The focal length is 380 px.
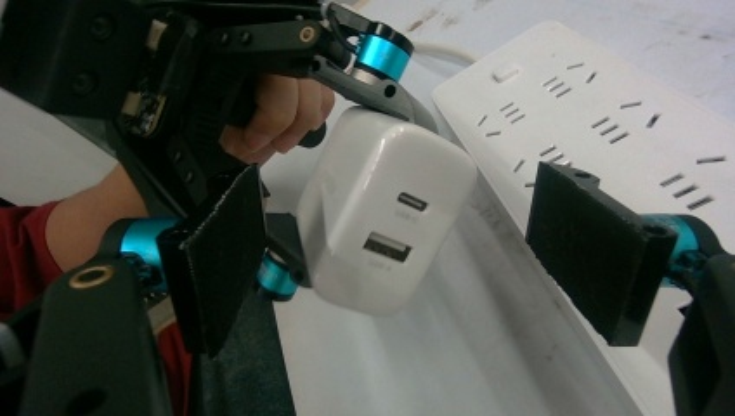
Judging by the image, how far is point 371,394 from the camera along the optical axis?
18.1 cm

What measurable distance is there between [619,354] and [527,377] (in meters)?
0.04

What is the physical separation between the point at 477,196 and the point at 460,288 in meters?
0.06

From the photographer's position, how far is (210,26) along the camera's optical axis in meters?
0.14

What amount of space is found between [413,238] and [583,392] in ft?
0.30

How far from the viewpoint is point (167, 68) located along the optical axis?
14.1 cm

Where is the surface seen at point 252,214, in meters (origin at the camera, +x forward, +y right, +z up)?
(0.098, -0.030, -0.002)

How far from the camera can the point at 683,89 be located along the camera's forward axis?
0.624ft

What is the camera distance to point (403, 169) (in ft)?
0.35

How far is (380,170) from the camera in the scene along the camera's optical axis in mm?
107

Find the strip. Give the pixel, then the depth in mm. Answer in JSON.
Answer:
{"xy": [607, 111], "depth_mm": 170}

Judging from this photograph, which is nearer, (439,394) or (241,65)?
(241,65)

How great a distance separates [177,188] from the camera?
0.477ft

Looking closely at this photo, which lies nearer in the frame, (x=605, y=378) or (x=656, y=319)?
(x=656, y=319)

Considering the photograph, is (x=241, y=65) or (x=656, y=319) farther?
(x=241, y=65)

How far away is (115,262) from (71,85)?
9.4cm

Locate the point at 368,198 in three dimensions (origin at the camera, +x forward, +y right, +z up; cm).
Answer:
(10.9, 0.0, 0.3)

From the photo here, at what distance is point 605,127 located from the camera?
6.54 inches
